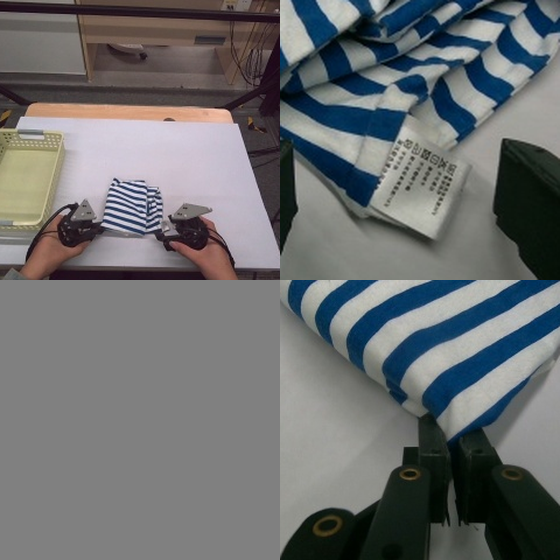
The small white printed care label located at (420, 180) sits 0.116 meters from the camera.
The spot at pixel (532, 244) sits 0.082 meters from the camera.
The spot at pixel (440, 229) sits 0.112 meters from the camera.
